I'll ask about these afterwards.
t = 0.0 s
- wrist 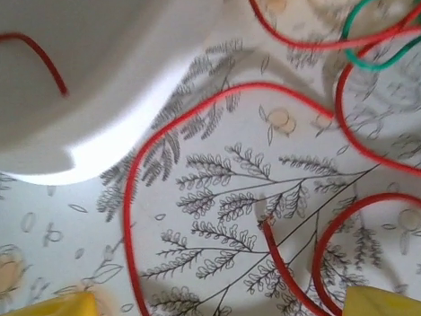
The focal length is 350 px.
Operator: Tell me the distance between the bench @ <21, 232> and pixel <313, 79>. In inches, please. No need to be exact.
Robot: The bench @ <21, 232> and pixel <313, 79> sit about 6 inches from each other.
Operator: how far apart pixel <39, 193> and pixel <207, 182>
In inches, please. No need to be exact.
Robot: The 3D distance between pixel <39, 193> and pixel <207, 182> comes to 3 inches.
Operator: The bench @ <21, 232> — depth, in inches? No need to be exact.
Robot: The estimated depth of the bench @ <21, 232> from the camera is 6 inches.
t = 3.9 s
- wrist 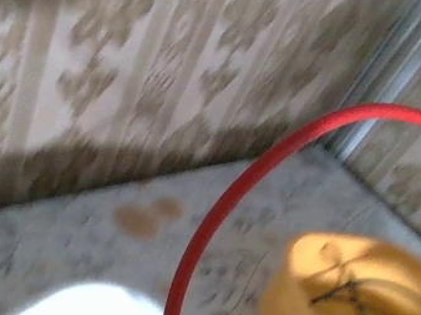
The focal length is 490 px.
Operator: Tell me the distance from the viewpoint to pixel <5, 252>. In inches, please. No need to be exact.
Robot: Pixel <5, 252> is at a depth of 12 inches.
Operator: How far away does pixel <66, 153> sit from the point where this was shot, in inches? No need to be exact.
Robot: Pixel <66, 153> sits 15 inches from the camera.
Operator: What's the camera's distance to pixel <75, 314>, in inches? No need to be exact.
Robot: Pixel <75, 314> lies at roughly 10 inches from the camera.
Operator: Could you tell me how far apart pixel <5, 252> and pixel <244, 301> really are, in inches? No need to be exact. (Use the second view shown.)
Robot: The vector from pixel <5, 252> to pixel <244, 301> has a length of 7 inches.
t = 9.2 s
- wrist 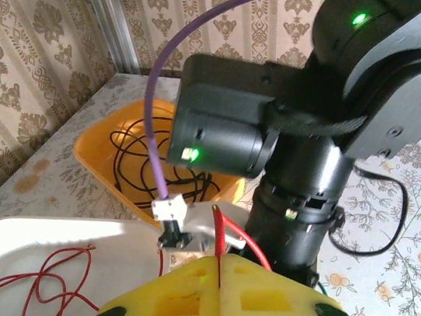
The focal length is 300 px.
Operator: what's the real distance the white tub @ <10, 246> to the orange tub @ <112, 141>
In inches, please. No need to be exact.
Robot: The straight-line distance between the white tub @ <10, 246> and the orange tub @ <112, 141> is 8 inches.
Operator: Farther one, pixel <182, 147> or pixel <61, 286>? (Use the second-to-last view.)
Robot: Comparing pixel <182, 147> with pixel <61, 286>, the object at greater depth is pixel <182, 147>.
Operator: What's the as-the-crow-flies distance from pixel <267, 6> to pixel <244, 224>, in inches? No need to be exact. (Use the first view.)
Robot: A string stretched from pixel <267, 6> to pixel <244, 224> would measure 5 inches.
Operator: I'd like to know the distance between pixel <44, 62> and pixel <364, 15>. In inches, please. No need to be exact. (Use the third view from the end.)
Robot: distance from pixel <44, 62> to pixel <364, 15> is roughly 6 inches
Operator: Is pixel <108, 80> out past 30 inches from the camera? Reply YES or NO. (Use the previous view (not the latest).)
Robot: NO
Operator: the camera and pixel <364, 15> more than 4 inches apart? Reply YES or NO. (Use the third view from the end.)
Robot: YES
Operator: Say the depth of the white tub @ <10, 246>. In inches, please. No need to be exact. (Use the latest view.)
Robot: Measured from the camera, the white tub @ <10, 246> is 15 inches away.
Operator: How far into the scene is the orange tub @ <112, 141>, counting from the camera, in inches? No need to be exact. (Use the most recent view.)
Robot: The orange tub @ <112, 141> has a depth from the camera of 18 inches.
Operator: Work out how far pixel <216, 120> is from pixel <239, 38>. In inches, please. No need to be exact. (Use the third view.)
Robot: The distance of pixel <216, 120> from pixel <239, 38> is about 20 inches.
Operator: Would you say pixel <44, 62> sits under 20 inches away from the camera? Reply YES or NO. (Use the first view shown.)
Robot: YES
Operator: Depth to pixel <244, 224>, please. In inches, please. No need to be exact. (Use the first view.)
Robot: The camera is separated from pixel <244, 224> by 6 inches.
